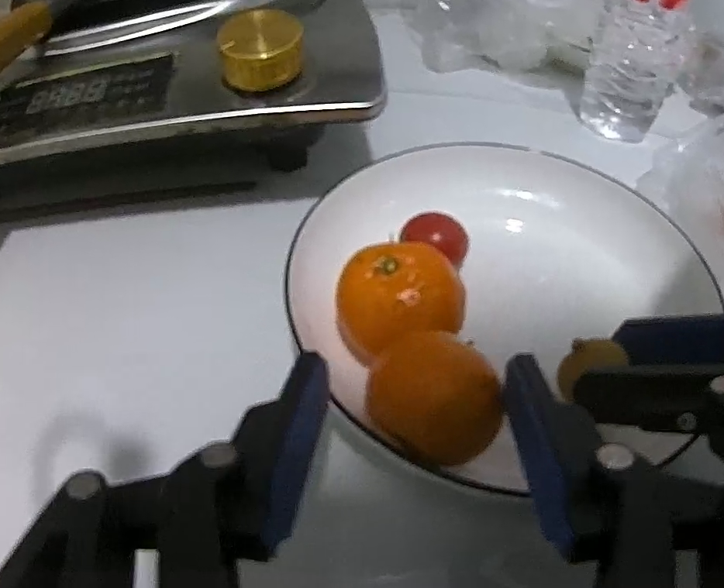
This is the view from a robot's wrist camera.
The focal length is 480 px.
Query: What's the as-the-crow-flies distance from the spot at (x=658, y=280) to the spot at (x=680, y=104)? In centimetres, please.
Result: Roughly 32.0 centimetres.
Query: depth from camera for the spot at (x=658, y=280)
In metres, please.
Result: Roughly 0.185 metres.
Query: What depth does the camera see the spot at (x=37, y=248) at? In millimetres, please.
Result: Roughly 225 millimetres.
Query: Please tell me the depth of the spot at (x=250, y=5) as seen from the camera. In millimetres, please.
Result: Roughly 252 millimetres.
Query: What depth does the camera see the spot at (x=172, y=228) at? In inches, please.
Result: Roughly 9.3 inches.
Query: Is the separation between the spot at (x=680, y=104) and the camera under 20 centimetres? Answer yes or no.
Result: No.
